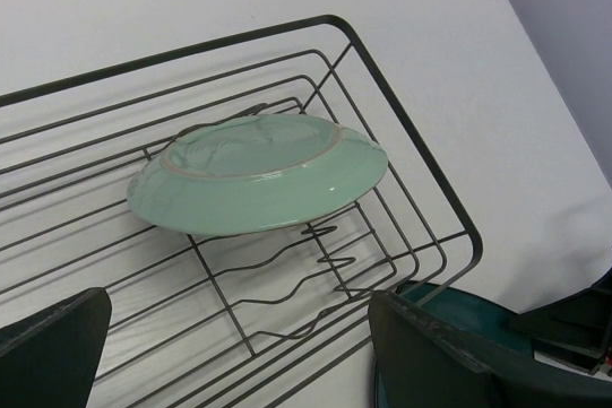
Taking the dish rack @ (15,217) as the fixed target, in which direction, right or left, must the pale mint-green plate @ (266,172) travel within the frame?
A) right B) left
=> B
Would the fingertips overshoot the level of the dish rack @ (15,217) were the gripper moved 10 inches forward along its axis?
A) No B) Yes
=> B
